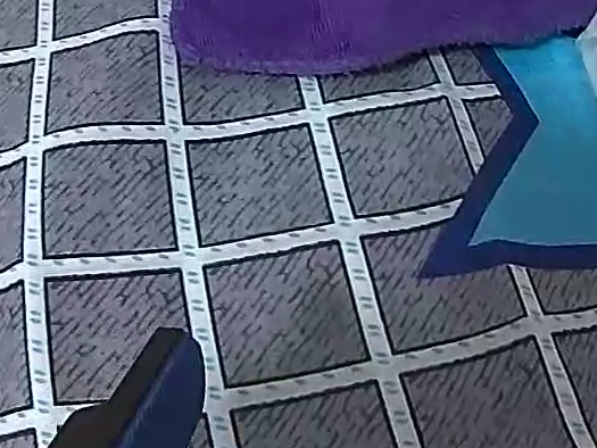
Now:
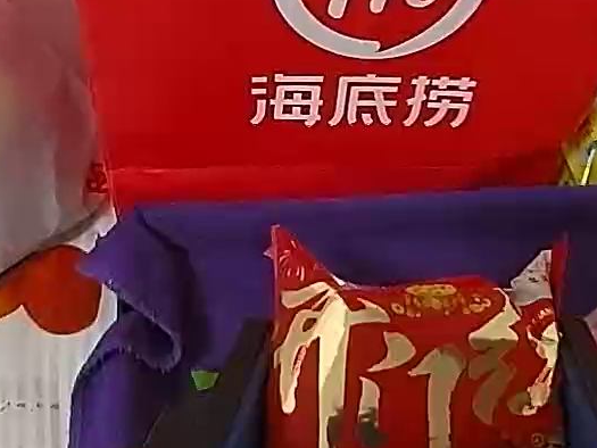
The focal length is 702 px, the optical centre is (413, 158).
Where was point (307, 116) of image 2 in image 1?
out of view
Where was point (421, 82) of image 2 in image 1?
out of view
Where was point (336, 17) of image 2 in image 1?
out of view
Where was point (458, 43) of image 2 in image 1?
out of view
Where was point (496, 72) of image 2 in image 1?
out of view
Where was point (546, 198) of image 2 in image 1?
out of view
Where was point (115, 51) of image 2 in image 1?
out of view
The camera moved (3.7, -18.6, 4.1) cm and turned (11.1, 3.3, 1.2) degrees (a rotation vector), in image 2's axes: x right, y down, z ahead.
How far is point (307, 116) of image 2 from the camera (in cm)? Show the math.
In image 1: out of view, so can't triangulate
Estimated depth ≈ 29.2 cm
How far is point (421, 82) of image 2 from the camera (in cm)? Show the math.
In image 1: out of view, so can't triangulate
Estimated depth ≈ 29.1 cm
